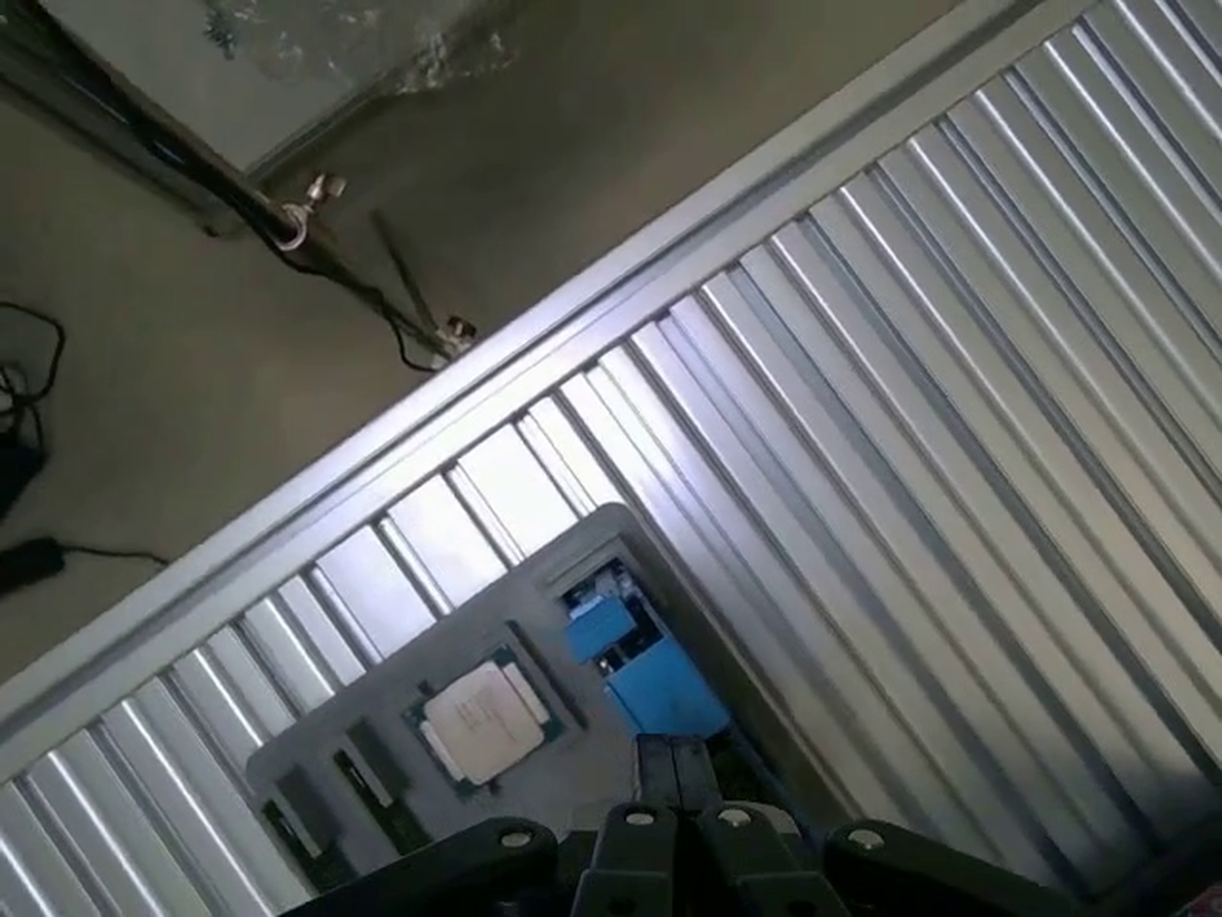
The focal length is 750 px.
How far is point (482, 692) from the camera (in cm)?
31.4
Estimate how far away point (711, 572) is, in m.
0.34
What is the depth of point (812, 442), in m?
0.34
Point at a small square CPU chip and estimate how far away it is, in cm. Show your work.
Pixel: (487, 721)
Opposite edges: (438, 754), (534, 690)
Size in the image = sqrt((534 - 438)^2 + (754 - 690)^2) = 115 px
Real size: about 4.8 cm
Depth = focal length * real size / size in the image = 750 * 4.8 / 115 = 31.3 cm
